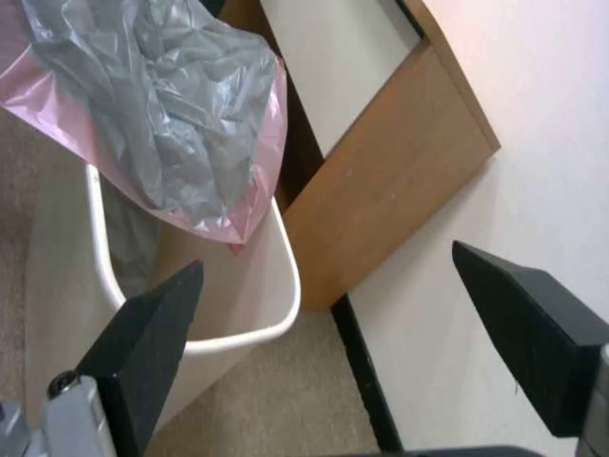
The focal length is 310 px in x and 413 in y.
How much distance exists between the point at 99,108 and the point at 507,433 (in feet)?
2.105

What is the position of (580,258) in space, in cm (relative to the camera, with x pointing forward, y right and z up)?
(46.0, 42.1, -3.1)

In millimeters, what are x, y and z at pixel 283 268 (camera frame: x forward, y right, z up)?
(253, -15, -23)

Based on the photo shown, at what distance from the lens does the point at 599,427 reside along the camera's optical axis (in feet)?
0.221

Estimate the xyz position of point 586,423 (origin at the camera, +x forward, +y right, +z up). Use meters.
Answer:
(0.072, 0.067, -0.034)

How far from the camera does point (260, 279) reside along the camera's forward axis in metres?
0.271

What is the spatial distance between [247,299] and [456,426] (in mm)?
488

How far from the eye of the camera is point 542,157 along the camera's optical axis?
1.645ft

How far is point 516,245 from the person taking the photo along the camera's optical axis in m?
0.516

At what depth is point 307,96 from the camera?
1.382 feet

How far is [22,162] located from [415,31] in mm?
513

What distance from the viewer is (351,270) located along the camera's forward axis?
2.114ft

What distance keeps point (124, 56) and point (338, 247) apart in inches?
15.87

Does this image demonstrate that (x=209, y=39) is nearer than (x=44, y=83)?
No

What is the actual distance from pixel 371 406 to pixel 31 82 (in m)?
0.682

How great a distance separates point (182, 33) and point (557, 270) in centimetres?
57.3

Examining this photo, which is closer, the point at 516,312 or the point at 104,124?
the point at 516,312

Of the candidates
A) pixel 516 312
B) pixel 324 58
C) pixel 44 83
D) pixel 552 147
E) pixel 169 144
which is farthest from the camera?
pixel 552 147

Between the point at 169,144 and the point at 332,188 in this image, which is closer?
the point at 169,144

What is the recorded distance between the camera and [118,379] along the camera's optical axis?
72 mm

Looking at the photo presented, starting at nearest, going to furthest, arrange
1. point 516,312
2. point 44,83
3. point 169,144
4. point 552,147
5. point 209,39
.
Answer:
point 516,312, point 44,83, point 169,144, point 209,39, point 552,147

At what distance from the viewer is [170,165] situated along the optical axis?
0.707 ft

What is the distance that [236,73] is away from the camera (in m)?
0.287
